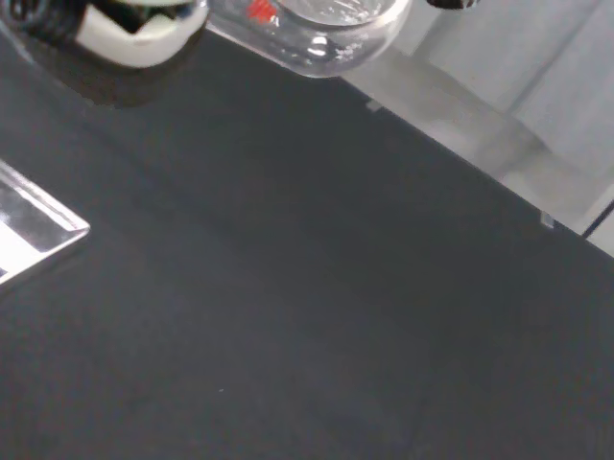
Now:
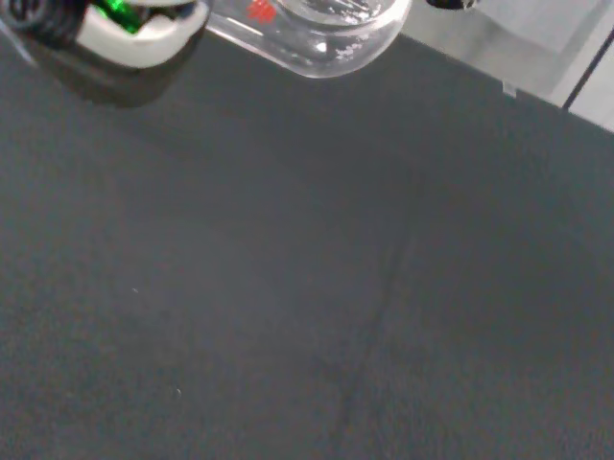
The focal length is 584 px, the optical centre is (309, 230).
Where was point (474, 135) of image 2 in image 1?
[512, 266]
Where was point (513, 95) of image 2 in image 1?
[551, 227]
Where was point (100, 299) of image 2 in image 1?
[198, 391]
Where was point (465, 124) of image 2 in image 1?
[506, 253]
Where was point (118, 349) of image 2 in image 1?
[210, 438]
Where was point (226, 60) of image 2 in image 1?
[307, 173]
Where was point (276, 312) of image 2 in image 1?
[333, 421]
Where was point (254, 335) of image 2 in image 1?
[314, 440]
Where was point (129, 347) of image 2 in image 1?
[218, 437]
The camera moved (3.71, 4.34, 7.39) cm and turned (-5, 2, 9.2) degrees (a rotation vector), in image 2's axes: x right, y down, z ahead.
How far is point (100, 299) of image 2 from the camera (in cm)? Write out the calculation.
Same point in image 1: (198, 391)
Lens distortion: small
Corrected for the turn = (198, 391) rotated by (5, -2, -9.2) degrees = (202, 355)
Shift in x = 202 - 100 = 102 px
Pixels from centre = 202 - 309 = -107 px
Depth = (focal length * move right - pixels from centre * move ahead) / shift = (584 * 3.71 - (-107) * 7.39) / 102 = (2166.64 - (-790.73)) / 102 = 2957.37 / 102 = 29.0 cm
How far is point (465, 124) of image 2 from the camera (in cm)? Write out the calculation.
Same point in image 1: (506, 253)
Lens distortion: small
Corrected for the turn = (506, 253) rotated by (5, -2, -9.2) degrees = (481, 172)
Shift in y = 172 - 124 = 48 px
Pixels from centre = 172 - 230 = -58 px
Depth = (focal length * move down - pixels from centre * move ahead) / shift = (584 * 4.34 - (-58) * 7.39) / 48 = (2534.56 - (-428.62)) / 48 = 2963.18 / 48 = 61.7 cm
